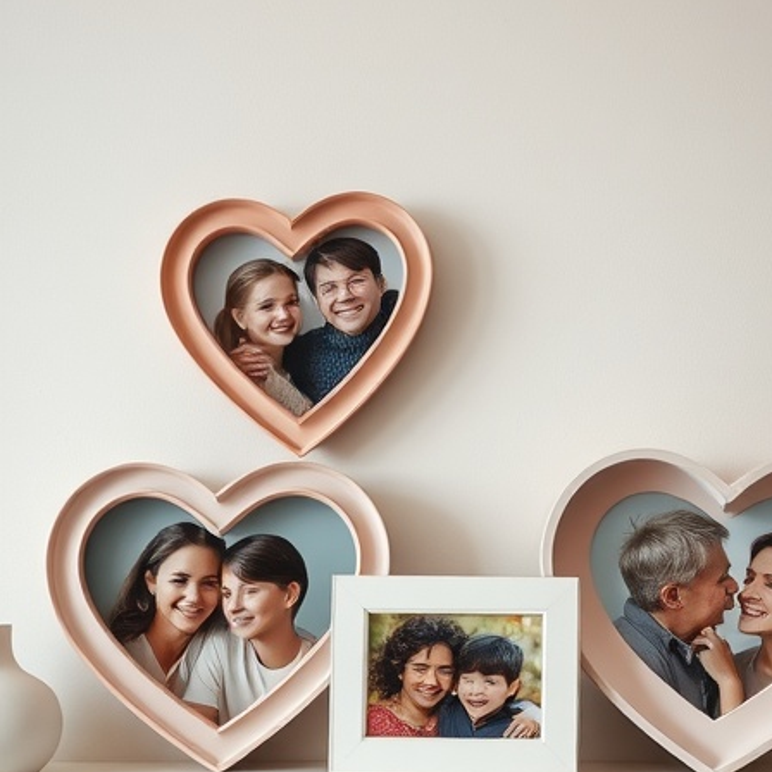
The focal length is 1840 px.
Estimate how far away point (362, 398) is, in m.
1.526
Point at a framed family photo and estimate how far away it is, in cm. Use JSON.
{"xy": [722, 597], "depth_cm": 151.4}
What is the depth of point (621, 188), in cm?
155.8
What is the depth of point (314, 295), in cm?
154.4
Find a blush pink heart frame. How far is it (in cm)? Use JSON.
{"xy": [722, 504], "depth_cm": 150.9}
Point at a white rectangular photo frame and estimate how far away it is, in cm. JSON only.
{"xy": [462, 609], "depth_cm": 145.2}
